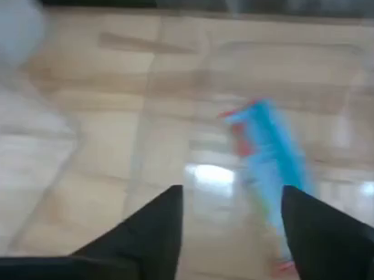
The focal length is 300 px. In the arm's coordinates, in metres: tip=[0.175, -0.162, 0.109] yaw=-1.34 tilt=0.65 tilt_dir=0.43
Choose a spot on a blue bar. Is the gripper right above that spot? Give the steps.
Blue bar: pixel (271, 177)
Where the gripper would land: (243, 215)
Error right in the image ≈ 0.020 m
Error up in the image ≈ 0.024 m
Image right, in the arm's axes = (cos(yaw), sin(yaw)) = (cos(-1.34), sin(-1.34)) = (0.229, -0.973)
Image up, in the arm's axes = (-sin(yaw), cos(yaw)) = (0.973, 0.229)
Move = error right × image right + error up × image up = 0.020 × (0.229, -0.973) + 0.024 × (0.973, 0.229) = (0.028, -0.014) m
Goal = tip + move = (0.175, -0.162) + (0.028, -0.014) = (0.203, -0.176) m
Distance to move = √(0.028² + (-0.014)²) = 0.031 m
Lined up (within 0.02 m)? 0.031 ≥ 0.02, so no
